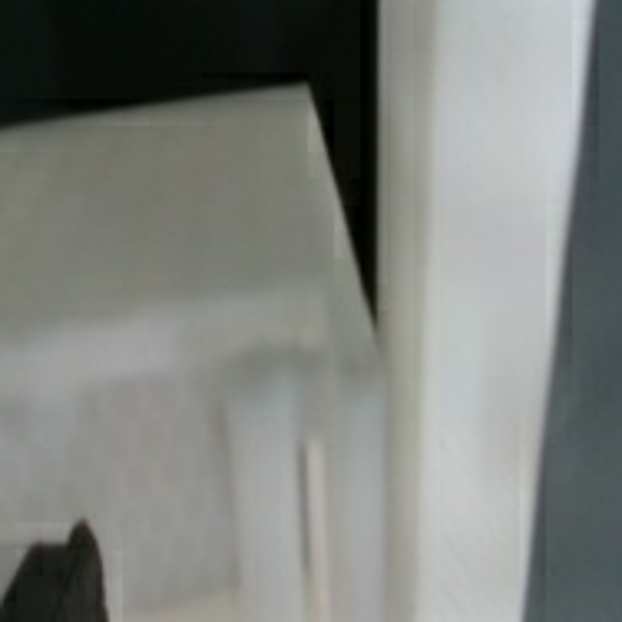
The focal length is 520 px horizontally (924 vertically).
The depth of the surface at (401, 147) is 79 millimetres.
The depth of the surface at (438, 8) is 60 millimetres.
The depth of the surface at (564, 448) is 122 millimetres.
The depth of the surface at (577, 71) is 63 millimetres.
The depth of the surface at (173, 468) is 104 millimetres.
